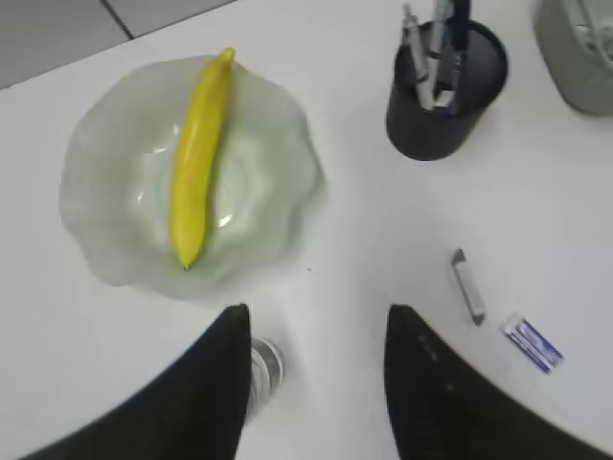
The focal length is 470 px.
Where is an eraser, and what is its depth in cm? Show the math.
Position in the image: (532, 342)
Endpoints: (522, 352), (540, 334)
Apparent size = √((540 − 522)² + (352 − 334)²) = 25 px
Actual size ≈ 2.1 cm
Distance from the camera = focal length × actual size ÷ apparent size = 470 × 2.1 ÷ 25 = 39.5 cm
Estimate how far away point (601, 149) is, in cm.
41.7
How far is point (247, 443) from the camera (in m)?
0.399
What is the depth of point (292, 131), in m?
0.400
